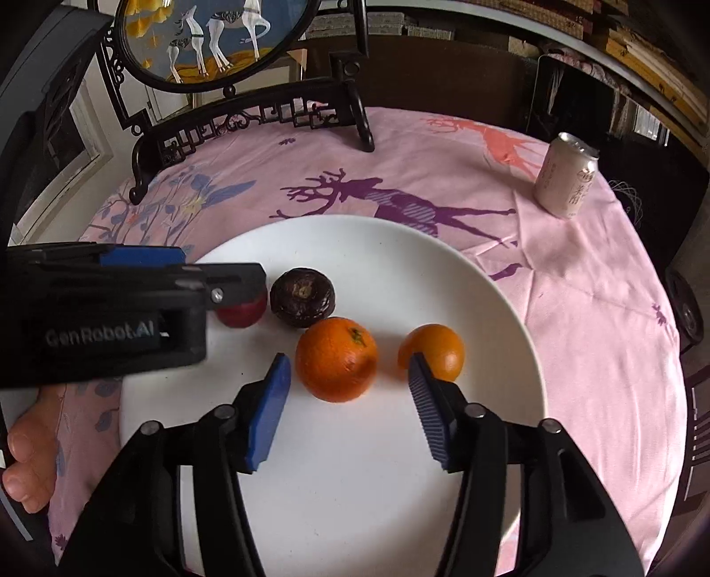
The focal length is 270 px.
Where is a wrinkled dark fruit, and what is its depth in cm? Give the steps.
Pixel: (303, 297)
Edge pixels: (272, 312), (331, 281)
Span in pixels = √((331 - 272)² + (312 - 281)²) = 67 px
Actual span ≈ 4.2 cm
Distance = focal length × actual span / span in pixels = 270 × 4.2 / 67 = 16.9 cm
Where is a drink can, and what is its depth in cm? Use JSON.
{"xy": [566, 175], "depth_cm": 20.3}
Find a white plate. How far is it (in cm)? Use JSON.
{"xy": [355, 479], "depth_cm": 12.3}
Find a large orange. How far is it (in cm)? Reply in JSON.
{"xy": [337, 358], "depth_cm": 12.6}
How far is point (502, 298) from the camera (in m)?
0.149
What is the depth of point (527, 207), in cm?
24.8
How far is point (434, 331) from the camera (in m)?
0.135
